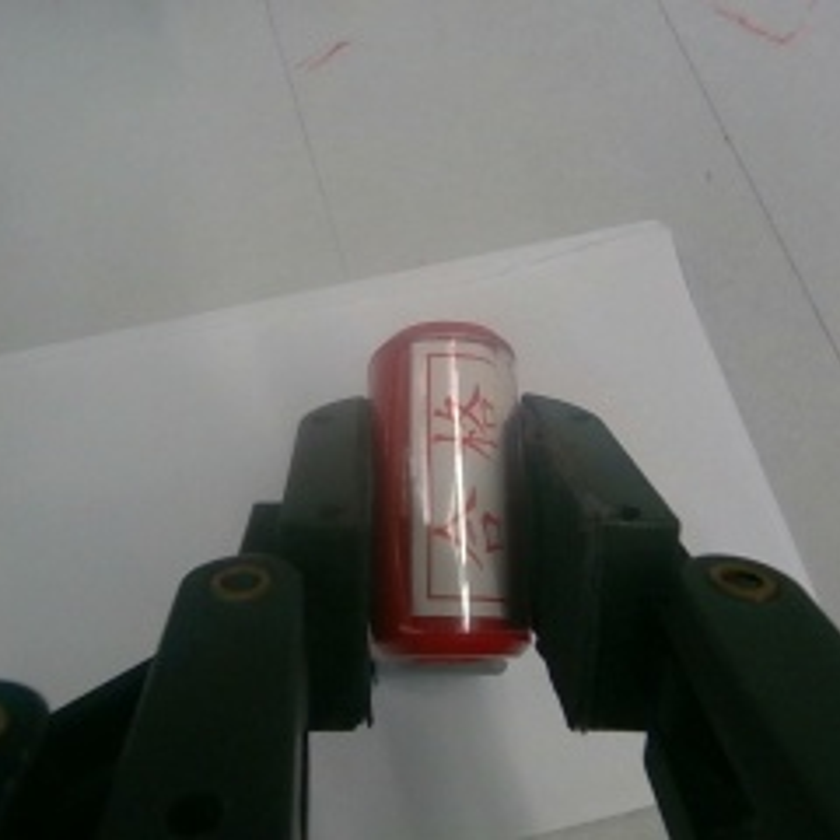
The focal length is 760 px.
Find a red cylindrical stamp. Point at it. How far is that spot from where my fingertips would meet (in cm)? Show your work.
Where the fingertips would meet: pixel (437, 463), depth ≈ 11.2 cm
Red cylindrical stamp: pixel (442, 376), depth ≈ 9.6 cm
Ahead = object depth − fingertip depth = 9.6 − 11.2 = -1.6 cm
Right of the fingertips ≈ 0.0 cm
Down from the fingertips ≈ -1.2 cm
Total distance = √(ahead² + right² + down²) = √((-1.6)² + 0.0² + (-1.2)²) = 2.0 cm
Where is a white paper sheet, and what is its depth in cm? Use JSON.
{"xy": [113, 435], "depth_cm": 14.5}
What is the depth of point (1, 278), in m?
0.157
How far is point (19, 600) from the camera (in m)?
0.135
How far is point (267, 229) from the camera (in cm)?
16.2
